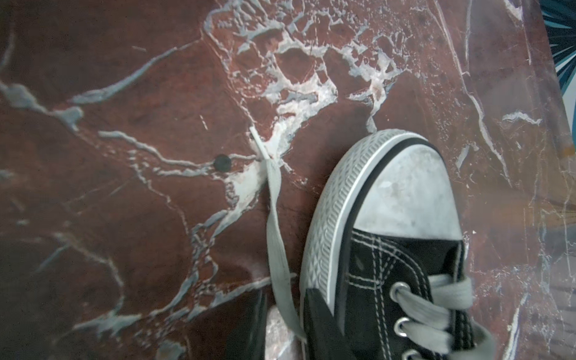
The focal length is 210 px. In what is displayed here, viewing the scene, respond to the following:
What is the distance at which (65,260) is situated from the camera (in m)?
0.07

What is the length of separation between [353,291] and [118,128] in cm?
12.0

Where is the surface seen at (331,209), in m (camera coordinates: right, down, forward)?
(0.021, 0.014, 0.101)

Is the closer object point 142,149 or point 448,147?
point 142,149

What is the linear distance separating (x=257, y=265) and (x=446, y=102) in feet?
0.71

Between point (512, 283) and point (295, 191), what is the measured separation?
0.27m

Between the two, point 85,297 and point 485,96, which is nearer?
point 85,297

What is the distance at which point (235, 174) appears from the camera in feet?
0.34

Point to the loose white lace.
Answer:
(274, 226)

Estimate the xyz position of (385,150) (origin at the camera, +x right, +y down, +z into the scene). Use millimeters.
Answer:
(49, -14, 106)

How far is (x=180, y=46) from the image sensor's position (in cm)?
9.7

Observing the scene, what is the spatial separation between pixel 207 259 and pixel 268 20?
125 mm

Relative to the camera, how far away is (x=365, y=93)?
14.9cm

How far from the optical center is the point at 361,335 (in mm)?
94

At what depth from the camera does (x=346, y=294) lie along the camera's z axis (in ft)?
0.30

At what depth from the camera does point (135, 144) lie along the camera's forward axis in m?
0.09

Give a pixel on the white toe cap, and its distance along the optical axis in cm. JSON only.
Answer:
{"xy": [406, 194], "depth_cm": 10.5}

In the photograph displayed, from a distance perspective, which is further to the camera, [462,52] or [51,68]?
[462,52]

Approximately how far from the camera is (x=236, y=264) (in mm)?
99
